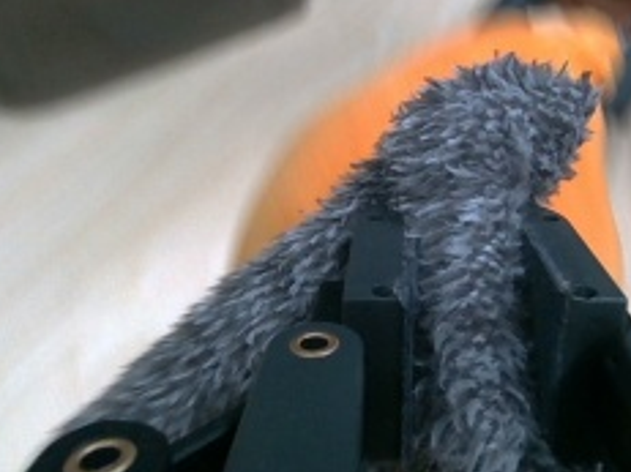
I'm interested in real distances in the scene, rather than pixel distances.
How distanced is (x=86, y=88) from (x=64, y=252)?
0.10 m

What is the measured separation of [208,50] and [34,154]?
0.359 feet

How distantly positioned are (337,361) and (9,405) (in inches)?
6.90

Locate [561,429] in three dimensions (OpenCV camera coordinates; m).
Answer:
(0.031, 0.025, 0.072)

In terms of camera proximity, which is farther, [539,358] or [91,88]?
[91,88]

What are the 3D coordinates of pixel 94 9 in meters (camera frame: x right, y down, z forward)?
(-0.101, -0.105, 0.286)

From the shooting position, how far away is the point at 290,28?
0.36 metres

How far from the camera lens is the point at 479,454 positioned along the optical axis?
0.07m

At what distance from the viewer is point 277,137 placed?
29.5cm

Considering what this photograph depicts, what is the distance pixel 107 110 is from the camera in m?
0.30

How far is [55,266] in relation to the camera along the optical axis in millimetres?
241

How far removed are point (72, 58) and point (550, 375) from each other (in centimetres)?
28.2

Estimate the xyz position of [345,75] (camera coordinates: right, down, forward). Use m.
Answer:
(0.018, -0.091, 0.332)

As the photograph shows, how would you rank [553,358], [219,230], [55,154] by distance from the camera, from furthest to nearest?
[55,154]
[219,230]
[553,358]

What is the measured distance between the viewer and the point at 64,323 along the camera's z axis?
8.87 inches

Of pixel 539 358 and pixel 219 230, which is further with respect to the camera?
pixel 219 230

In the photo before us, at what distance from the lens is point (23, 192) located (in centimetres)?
26.4

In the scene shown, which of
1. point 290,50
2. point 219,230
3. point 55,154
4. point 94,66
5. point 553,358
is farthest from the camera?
point 290,50

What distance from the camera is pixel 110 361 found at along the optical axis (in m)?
0.22

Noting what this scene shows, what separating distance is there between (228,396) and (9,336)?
16.4cm

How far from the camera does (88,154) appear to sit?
280 millimetres

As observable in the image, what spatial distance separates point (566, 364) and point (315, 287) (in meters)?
0.04

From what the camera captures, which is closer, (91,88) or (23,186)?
(23,186)
